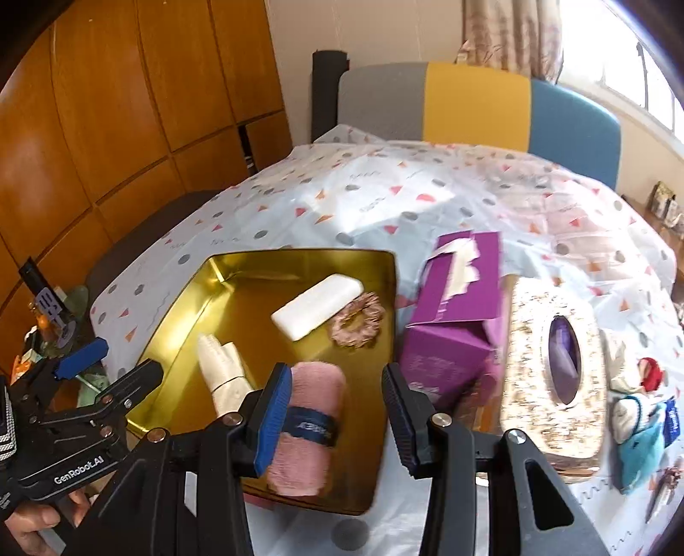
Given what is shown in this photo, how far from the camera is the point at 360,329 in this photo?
283 millimetres

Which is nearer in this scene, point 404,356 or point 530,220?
point 404,356

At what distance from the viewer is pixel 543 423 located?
0.370 ft

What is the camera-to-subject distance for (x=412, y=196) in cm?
49.7

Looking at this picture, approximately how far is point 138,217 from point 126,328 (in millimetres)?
707

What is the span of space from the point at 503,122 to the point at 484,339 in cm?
88.6

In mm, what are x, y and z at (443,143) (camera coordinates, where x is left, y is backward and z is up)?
(-382, -758, 553)

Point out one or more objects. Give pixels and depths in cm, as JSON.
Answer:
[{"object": "pink towel roll", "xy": [310, 428], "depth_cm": 19.6}]

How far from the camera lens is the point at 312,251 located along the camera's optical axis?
13.54 inches

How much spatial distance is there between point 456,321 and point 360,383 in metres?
0.145

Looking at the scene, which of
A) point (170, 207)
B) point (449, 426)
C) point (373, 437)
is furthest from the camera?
point (170, 207)

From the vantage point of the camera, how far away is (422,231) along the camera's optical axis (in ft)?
1.405

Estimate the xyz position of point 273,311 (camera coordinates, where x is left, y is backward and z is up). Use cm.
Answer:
(8.4, -34.5, -1.6)

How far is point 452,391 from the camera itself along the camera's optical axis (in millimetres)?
195

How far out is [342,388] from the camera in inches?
9.07

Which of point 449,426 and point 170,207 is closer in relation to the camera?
point 449,426

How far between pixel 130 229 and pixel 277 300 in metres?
0.895

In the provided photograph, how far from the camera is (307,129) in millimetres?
1302
